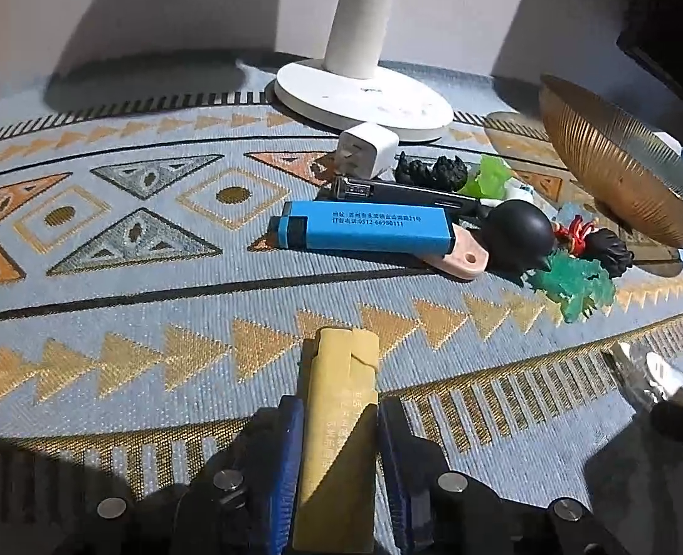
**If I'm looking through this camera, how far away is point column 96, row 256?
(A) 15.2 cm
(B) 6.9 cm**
(A) 15.2 cm

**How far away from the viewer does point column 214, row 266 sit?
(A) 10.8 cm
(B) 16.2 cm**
(B) 16.2 cm

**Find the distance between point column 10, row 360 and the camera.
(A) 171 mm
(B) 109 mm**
(B) 109 mm

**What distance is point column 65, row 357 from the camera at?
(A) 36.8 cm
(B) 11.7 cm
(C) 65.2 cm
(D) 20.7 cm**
(B) 11.7 cm

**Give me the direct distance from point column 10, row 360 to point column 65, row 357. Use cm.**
2.8 cm.

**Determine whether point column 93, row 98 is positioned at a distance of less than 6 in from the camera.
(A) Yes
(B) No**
(B) No

